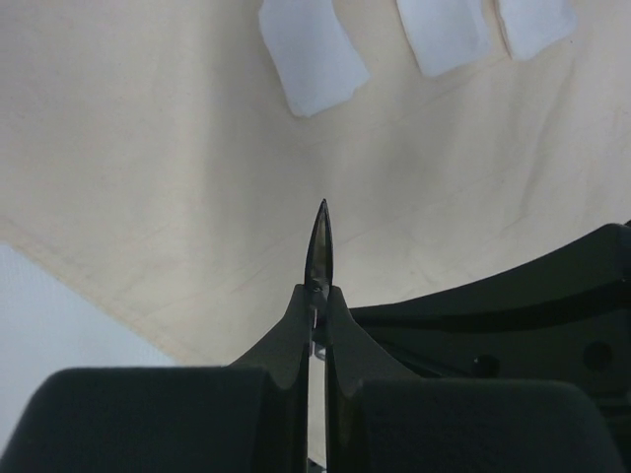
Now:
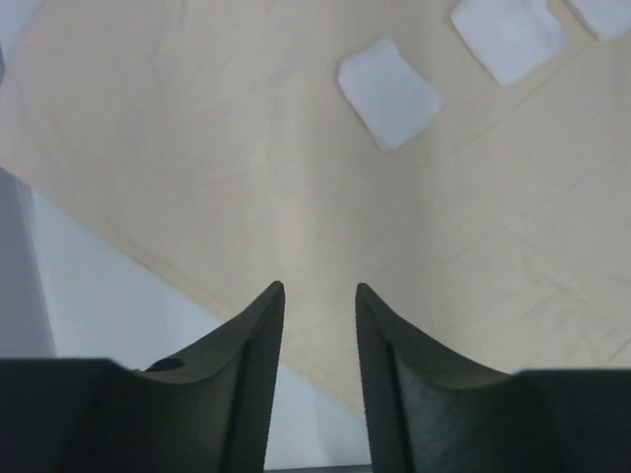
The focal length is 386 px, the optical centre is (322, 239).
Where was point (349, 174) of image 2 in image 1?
[251, 134]
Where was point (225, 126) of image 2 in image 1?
[95, 32]
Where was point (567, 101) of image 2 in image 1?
[474, 108]
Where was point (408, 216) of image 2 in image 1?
[308, 192]
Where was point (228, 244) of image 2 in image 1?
[83, 190]
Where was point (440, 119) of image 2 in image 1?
[359, 95]
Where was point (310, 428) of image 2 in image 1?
hidden
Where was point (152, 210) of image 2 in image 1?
out of view
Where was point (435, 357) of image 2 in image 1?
on the gripper
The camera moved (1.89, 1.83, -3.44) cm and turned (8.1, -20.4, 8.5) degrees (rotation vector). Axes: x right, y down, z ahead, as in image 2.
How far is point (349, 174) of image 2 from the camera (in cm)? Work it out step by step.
Same point in image 1: (251, 134)
Lens distortion: small
Corrected for the turn = (251, 134) rotated by (-8.1, 20.4, -8.5) degrees = (379, 193)
Shift in x = 379 - 349 = 30 px
Pixels from centre = 379 - 322 = 57 px
Depth = (focal length * move right - pixels from centre * move ahead) / shift = (386 * 1.89 - 57 * (-3.44)) / 30 = (729.54 - (-196.08)) / 30 = 925.62 / 30 = 30.9 cm
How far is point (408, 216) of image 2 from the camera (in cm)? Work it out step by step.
Same point in image 1: (308, 192)
Lens distortion: small
Corrected for the turn = (308, 192) rotated by (-8.1, 20.4, -8.5) degrees = (446, 238)
Shift in x = 446 - 408 = 38 px
Pixels from centre = 446 - 322 = 124 px
Depth = (focal length * move right - pixels from centre * move ahead) / shift = (386 * 1.89 - 124 * (-3.44)) / 38 = (729.54 - (-426.56)) / 38 = 1156.1 / 38 = 30.4 cm
